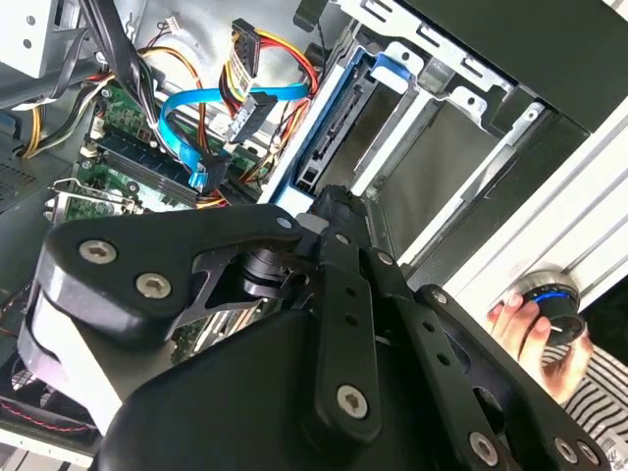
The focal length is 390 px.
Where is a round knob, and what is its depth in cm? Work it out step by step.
Position in the image: (552, 289)
Opposite edges: (536, 272), (576, 337)
Size in the image = √((576 − 536)² + (337 − 272)²) = 76 px
Actual size ≈ 7.4 cm
Distance from the camera = focal length × actual size / size in the image = 390 × 7.4 / 76 = 38.0 cm
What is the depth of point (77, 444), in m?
0.31
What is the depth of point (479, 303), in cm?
43.7
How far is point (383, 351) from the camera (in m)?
0.09
